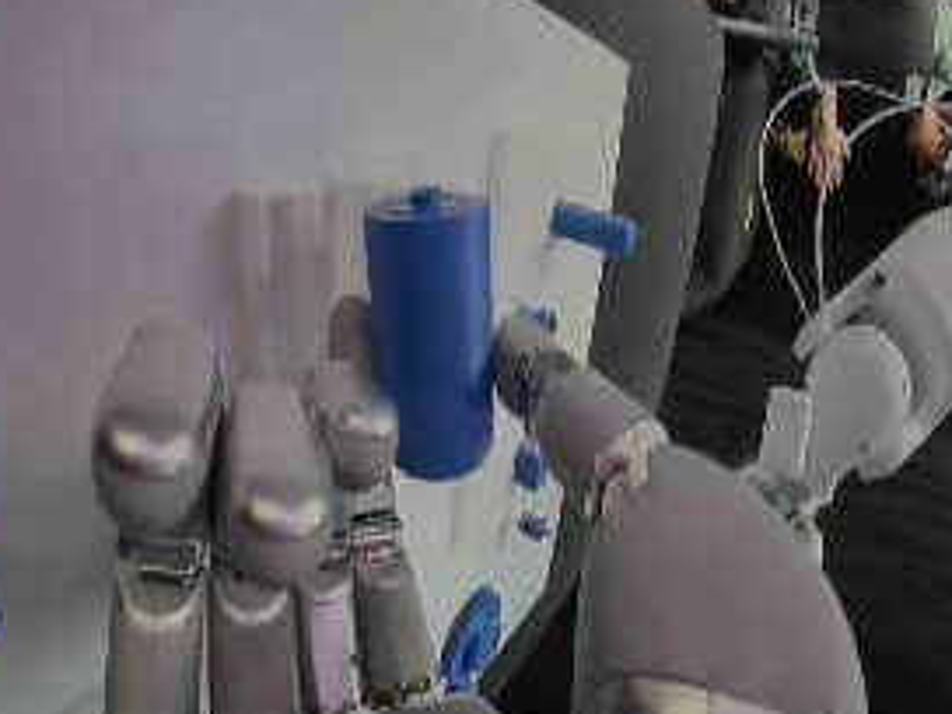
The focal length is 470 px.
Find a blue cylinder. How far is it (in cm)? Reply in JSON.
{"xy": [428, 253], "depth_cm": 10.8}
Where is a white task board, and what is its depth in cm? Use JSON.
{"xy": [176, 89], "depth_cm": 9.2}
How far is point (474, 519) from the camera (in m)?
0.28
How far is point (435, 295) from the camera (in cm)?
11.2
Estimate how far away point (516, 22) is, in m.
0.18
